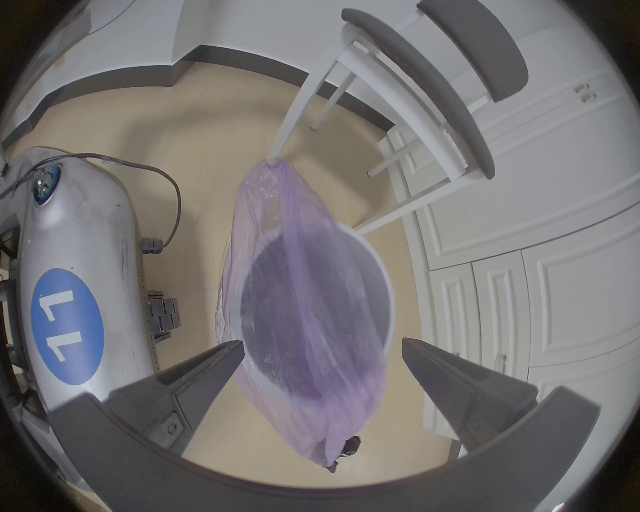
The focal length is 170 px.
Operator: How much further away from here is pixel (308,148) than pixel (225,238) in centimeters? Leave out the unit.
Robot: 21.4
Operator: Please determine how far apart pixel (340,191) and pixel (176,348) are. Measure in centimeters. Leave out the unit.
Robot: 65.8
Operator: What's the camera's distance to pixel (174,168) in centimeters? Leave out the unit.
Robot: 33.2
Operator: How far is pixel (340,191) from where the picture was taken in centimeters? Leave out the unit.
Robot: 61.0
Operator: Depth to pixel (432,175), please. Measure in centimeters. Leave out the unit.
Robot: 62.6
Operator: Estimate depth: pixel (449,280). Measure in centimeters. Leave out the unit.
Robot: 57.5
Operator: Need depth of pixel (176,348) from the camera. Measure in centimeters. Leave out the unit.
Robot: 26.0
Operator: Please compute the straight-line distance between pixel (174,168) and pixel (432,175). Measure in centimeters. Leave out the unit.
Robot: 91.9
